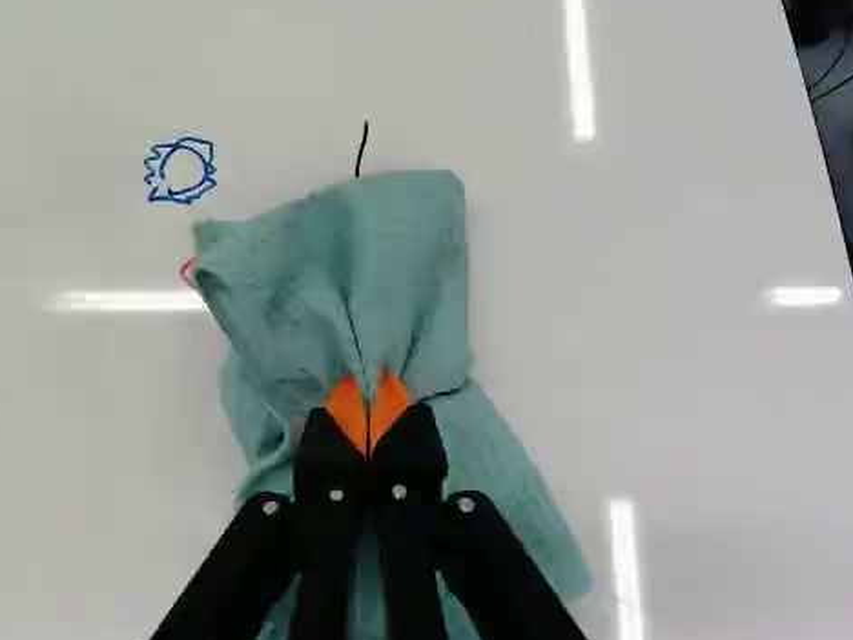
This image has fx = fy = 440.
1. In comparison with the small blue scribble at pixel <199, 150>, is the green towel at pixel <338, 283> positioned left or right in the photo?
right
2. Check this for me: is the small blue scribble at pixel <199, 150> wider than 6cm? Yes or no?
no
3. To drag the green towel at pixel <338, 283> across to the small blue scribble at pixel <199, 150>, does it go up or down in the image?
up
